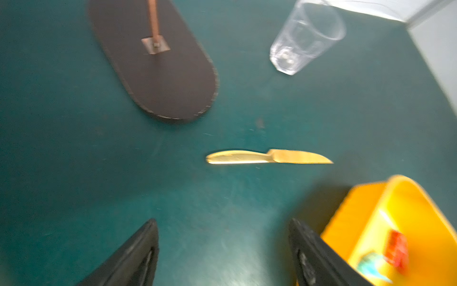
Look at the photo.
Q1. how far do the fingers have to go forward to get to the knife
Measure in cm. Leave out the unit.
A1. 14.9

Q2. Relative to where the hand is now, is the knife left or right?
A2. right

